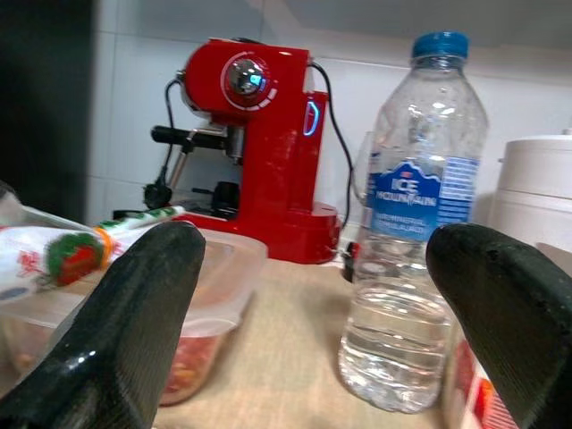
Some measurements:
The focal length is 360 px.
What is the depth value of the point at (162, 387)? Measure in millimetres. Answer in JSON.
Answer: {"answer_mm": 75}
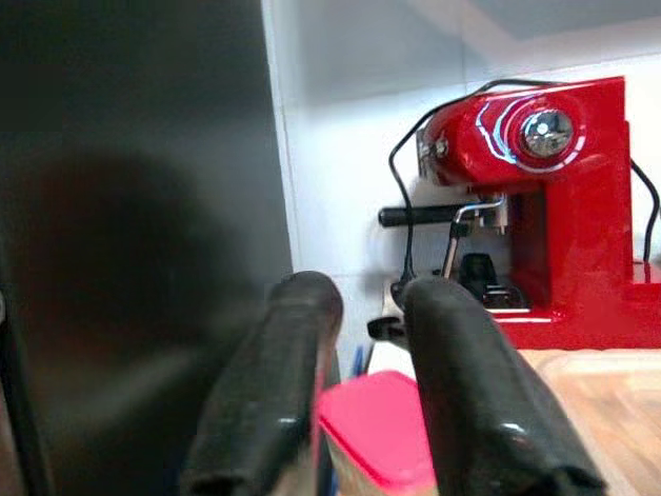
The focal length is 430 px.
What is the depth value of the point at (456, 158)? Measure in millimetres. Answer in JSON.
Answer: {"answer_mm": 455}
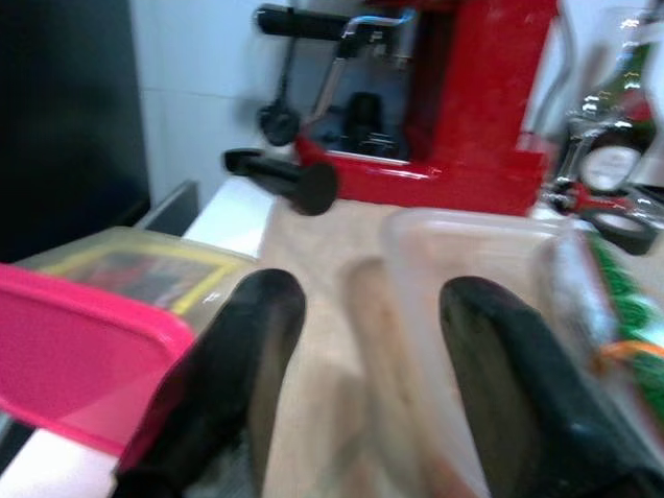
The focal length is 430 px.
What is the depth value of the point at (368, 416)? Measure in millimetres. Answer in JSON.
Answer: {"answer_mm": 166}
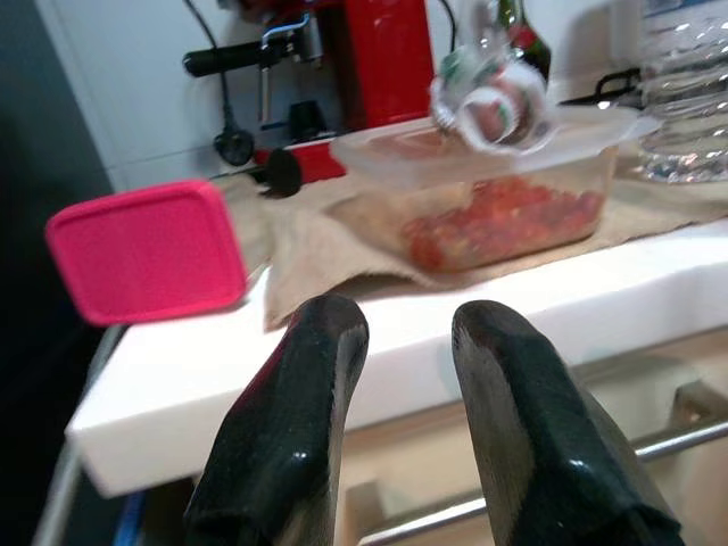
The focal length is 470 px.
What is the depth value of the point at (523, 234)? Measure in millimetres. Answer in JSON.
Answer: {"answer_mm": 217}
